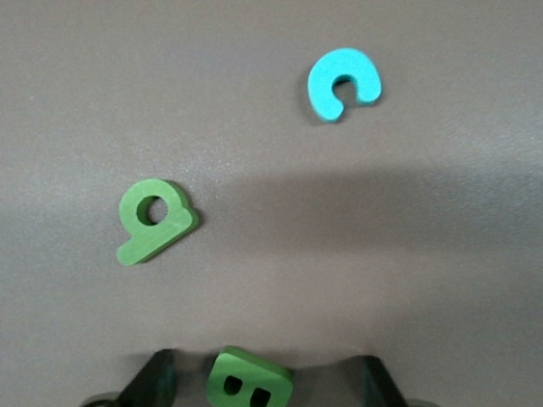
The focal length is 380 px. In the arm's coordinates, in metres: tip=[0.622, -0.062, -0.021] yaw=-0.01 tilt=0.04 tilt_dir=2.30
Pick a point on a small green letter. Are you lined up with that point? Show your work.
Small green letter: pixel (248, 385)
Where the gripper would land: (267, 377)
Error right in the image: about -0.005 m
Error up in the image: about 0.009 m (as if seen from straight overhead; perspective puts the point's pixel below the landing spot)
Image right, in the arm's axes = (cos(yaw), sin(yaw)) = (cos(-0.01), sin(-0.01)) = (1.000, -0.010)
Image up, in the arm's axes = (-sin(yaw), cos(yaw)) = (0.010, 1.000)
Move = error right * image right + error up * image up = -0.005 * (1.000, -0.010) + 0.009 * (0.010, 1.000) = (-0.005, 0.009) m
Target = tip + move = (0.622, -0.062) + (-0.005, 0.009) = (0.617, -0.053) m
Length of the move = sqrt((-0.005)^2 + 0.009^2) = 0.010 m
Lined up (within 0.02 m)? 0.010 < 0.02, so yes
